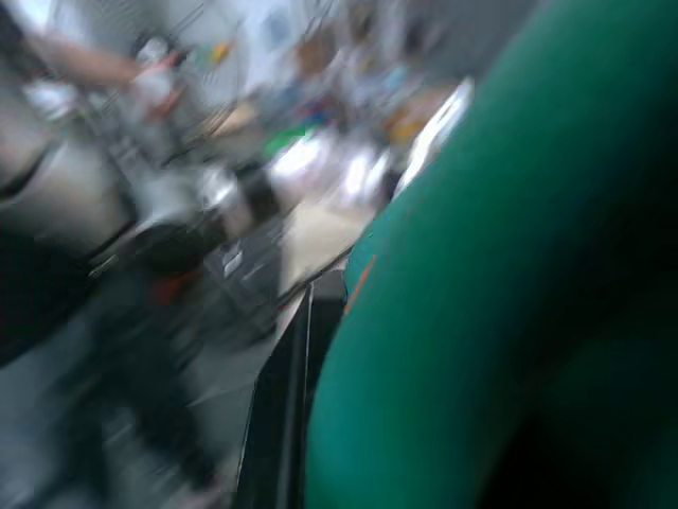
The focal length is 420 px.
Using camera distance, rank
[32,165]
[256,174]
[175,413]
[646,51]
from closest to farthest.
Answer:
[646,51]
[32,165]
[256,174]
[175,413]

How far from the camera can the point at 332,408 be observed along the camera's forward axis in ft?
0.197

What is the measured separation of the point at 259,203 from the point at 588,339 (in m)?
0.365

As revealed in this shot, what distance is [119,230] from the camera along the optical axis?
31.5 centimetres

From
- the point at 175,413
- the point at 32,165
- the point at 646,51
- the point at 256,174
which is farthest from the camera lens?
the point at 175,413

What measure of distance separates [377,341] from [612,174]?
0.032 metres

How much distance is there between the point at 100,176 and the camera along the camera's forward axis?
0.298m

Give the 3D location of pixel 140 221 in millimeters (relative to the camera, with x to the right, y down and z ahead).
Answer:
(-150, -26, 323)

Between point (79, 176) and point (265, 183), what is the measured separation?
16.3cm

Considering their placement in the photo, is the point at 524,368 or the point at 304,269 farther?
the point at 304,269

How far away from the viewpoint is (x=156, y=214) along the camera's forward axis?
32.8 centimetres

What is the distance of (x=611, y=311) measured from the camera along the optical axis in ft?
0.179

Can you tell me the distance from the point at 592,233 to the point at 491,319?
0.049ft

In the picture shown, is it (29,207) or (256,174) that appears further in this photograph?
(256,174)

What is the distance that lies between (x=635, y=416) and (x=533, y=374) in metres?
0.016

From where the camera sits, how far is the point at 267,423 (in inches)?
2.69

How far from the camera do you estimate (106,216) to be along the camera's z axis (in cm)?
30.5

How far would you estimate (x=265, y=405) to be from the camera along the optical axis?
70 millimetres

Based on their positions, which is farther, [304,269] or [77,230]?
[304,269]

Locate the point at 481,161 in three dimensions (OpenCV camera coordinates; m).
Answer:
(0.017, -0.011, 0.049)

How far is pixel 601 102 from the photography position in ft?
0.133

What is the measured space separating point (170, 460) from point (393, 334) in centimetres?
103.0

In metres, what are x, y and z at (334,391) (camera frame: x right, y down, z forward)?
(0.000, 0.020, 0.060)
